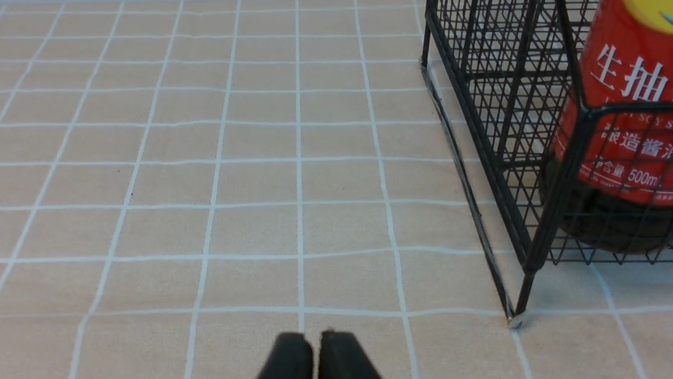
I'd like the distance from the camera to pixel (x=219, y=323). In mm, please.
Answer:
Roughly 277mm from the viewpoint.
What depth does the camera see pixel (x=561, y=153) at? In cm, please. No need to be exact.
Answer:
Roughly 26cm.
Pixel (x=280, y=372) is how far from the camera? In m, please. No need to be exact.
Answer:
It's 0.10m away.
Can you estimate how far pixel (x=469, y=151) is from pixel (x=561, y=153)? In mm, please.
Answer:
Around 126mm.
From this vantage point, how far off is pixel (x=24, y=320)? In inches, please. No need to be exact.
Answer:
It's 11in away.
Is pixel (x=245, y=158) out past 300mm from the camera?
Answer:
Yes.
